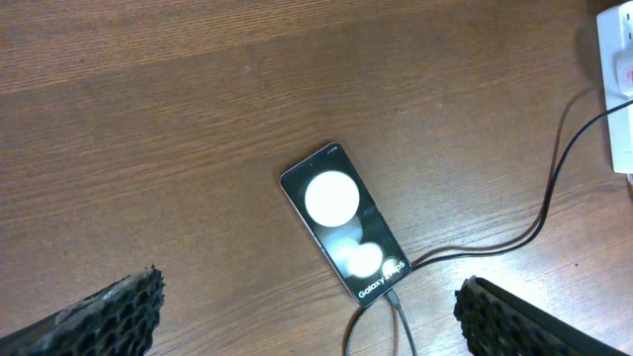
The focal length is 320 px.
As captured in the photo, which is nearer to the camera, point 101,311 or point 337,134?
point 101,311

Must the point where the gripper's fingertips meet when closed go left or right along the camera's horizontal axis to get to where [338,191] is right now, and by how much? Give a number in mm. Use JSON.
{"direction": "right", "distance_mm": 22}

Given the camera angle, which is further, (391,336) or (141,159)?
(391,336)

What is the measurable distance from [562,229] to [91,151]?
1.739ft

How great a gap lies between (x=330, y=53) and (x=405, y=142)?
11.9cm

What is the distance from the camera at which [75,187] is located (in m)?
0.272

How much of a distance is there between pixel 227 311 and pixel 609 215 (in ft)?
1.624

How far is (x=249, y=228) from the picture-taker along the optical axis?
31.0cm

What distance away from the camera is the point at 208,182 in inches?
11.72

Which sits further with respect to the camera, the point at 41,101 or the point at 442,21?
the point at 442,21

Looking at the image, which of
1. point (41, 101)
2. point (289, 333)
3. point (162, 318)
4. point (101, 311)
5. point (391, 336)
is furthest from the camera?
point (391, 336)

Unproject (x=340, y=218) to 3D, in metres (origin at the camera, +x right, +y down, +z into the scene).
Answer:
(0.024, 0.039, 0.322)

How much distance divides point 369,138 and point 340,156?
1.54 inches

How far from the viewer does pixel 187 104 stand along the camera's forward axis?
0.945 feet

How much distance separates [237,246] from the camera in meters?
0.309

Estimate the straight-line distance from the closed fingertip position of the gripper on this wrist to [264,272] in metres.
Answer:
0.235

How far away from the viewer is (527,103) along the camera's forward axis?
0.377 m

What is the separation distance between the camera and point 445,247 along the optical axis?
1.197 ft

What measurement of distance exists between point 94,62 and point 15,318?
0.226 m

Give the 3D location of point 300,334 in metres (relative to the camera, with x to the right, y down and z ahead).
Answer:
(-0.018, 0.161, 0.331)

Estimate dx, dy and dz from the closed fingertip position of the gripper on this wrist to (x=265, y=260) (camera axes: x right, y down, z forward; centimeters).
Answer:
(-5.0, 4.7, 22.1)

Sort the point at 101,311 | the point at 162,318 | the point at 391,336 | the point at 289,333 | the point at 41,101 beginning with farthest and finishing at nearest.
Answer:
1. the point at 391,336
2. the point at 289,333
3. the point at 162,318
4. the point at 41,101
5. the point at 101,311

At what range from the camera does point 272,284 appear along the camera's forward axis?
0.320 metres

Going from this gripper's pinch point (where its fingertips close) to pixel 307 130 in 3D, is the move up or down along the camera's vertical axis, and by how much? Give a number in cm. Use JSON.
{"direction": "up", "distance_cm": 8.1}

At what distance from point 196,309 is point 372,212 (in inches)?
7.68

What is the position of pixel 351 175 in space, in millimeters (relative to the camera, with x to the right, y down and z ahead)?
(34, -3, 322)

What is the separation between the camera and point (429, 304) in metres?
0.366
